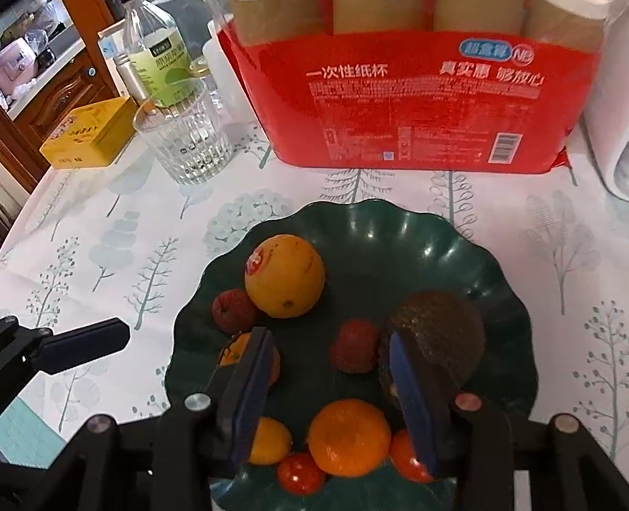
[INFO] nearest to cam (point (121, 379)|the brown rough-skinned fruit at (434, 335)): the brown rough-skinned fruit at (434, 335)
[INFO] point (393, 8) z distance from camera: 161mm
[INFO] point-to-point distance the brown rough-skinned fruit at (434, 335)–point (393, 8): 187mm
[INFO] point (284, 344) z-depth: 230mm
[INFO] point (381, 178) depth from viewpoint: 298mm
